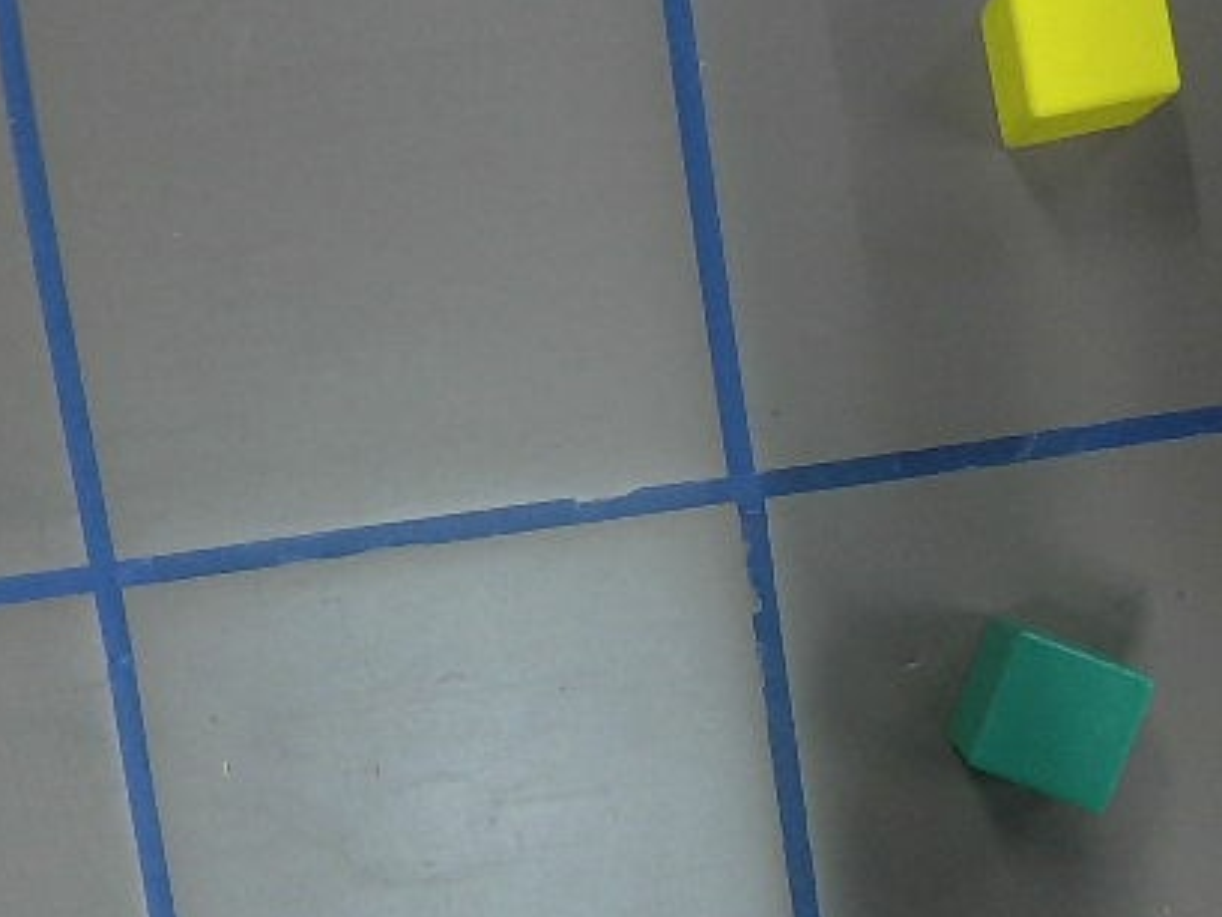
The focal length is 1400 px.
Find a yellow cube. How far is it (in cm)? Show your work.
Location: (1080, 49)
Edge pixels: (990, 61), (1169, 26)
Size in the image = √((1169 − 990)² + (61 − 26)²) = 182 px
Actual size ≈ 5.8 cm
Depth = focal length × actual size ÷ size in the image = 1400 × 5.8 ÷ 182 = 44.6 cm
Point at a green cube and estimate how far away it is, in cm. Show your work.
Location: (1047, 721)
Edge pixels: (1023, 783), (1075, 646)
Size in the image = √((1075 − 1023)² + (783 − 646)²) = 147 px
Actual size ≈ 4.9 cm
Depth = focal length × actual size ÷ size in the image = 1400 × 4.9 ÷ 147 = 46.7 cm
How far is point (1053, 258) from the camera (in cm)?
49.9
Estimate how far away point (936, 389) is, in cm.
50.6
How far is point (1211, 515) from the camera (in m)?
0.510
